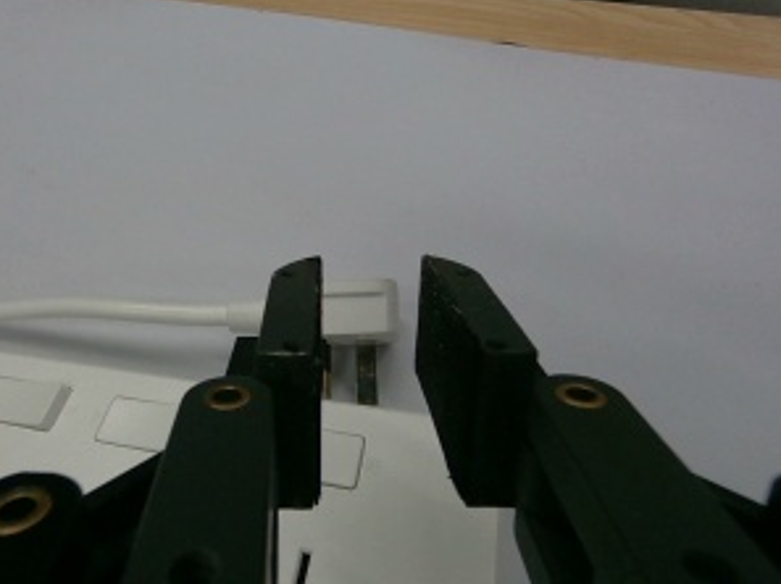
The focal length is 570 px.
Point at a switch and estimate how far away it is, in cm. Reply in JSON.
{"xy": [19, 403], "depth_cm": 16.6}
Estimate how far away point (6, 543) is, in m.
0.055
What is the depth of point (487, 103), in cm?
26.8
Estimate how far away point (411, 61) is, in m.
0.300
